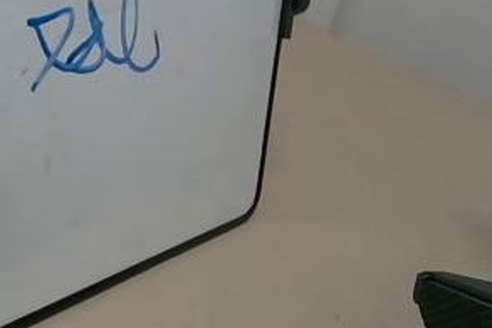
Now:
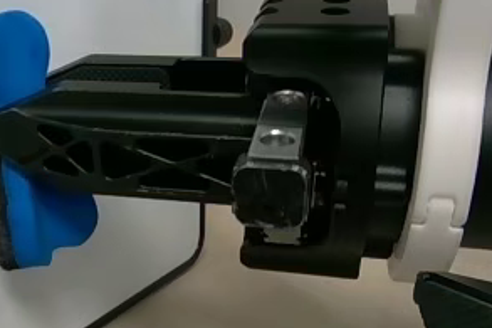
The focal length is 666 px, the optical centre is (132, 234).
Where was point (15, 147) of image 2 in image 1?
moved
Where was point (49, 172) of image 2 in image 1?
moved
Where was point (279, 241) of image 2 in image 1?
moved
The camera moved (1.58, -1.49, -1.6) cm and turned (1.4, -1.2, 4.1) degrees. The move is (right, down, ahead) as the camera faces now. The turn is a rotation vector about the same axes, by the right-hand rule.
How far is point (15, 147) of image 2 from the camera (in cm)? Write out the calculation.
In image 1: it moved, so can't triangulate
Estimated depth ~ 16.8 cm
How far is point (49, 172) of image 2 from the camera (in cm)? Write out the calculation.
In image 1: it moved, so can't triangulate
Estimated depth ~ 16.9 cm
